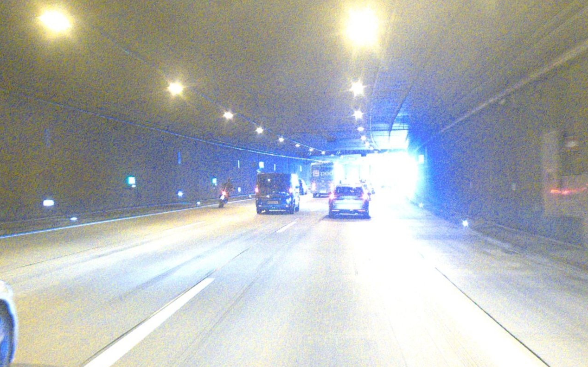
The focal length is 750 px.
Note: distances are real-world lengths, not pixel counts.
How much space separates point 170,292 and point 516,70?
12.8m

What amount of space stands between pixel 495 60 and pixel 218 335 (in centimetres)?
1826

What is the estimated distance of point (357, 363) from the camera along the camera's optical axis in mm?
6451

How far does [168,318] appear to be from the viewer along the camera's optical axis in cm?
865

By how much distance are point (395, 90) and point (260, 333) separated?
24.3 meters

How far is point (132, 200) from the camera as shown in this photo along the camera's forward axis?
38.2 meters

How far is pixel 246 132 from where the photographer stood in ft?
178

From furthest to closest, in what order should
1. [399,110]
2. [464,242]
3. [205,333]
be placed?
[399,110] > [464,242] > [205,333]

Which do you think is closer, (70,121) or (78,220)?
(78,220)

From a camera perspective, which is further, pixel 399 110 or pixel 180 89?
pixel 399 110

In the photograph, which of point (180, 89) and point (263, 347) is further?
point (180, 89)

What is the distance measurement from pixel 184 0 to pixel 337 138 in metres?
50.3

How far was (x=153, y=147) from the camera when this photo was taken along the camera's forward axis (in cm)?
4224

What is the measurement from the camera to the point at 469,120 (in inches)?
1217

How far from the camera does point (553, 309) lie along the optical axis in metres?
9.12

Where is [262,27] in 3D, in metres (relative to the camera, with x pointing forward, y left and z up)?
(18.03, 0.75, 3.56)

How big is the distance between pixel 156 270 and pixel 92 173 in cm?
2052

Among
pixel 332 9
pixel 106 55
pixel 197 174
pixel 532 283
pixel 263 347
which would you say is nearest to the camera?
pixel 263 347

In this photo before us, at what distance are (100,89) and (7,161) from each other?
4.80 metres

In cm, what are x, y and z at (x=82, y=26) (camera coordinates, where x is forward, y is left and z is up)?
(1697, 467, 332)

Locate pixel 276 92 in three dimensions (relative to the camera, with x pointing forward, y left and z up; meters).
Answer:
(30.89, 0.73, 3.57)

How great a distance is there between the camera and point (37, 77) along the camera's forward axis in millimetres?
24753

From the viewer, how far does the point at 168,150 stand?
149 feet
